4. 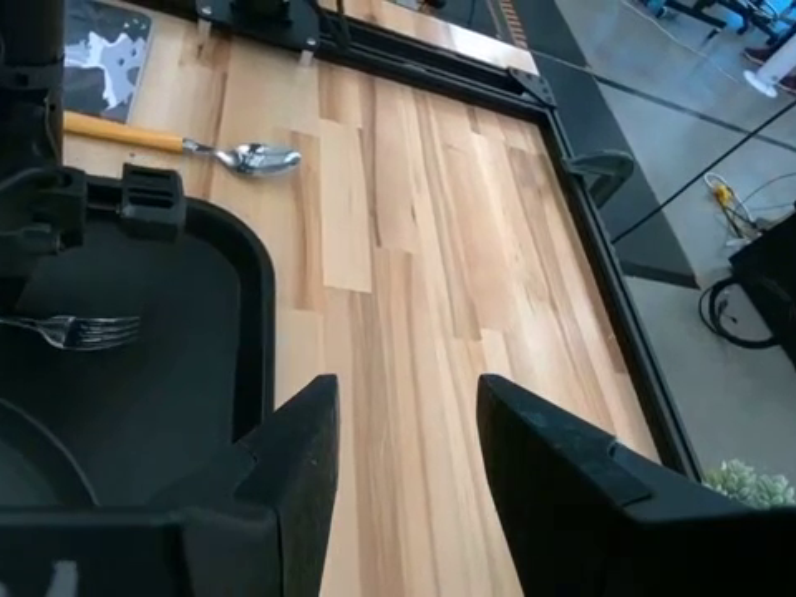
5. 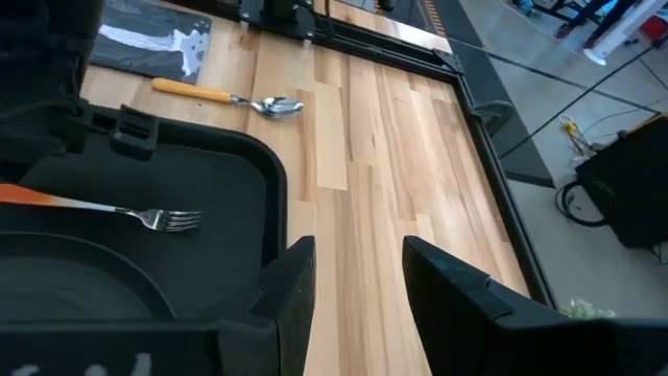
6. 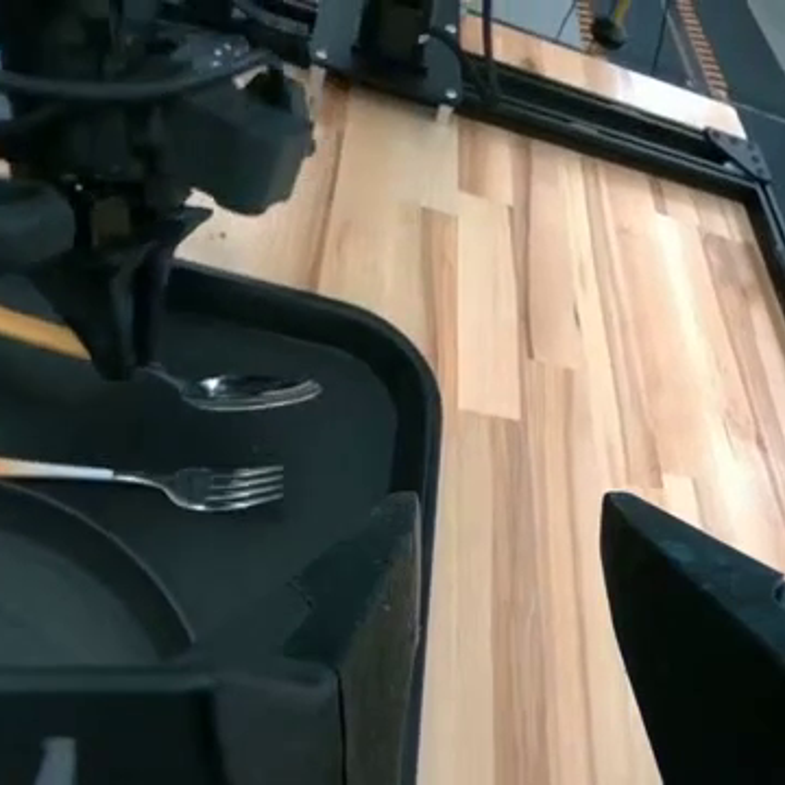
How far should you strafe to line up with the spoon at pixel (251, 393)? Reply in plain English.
In the left-right direction, the spoon at pixel (251, 393) is displaced from the claw by 121 millimetres left.
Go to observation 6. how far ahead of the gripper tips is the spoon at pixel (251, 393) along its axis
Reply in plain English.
The approach-axis offset between the TCP and the spoon at pixel (251, 393) is 269 millimetres.
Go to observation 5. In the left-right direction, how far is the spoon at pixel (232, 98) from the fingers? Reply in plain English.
Measured left/right from the fingertips, the spoon at pixel (232, 98) sits 148 millimetres left.
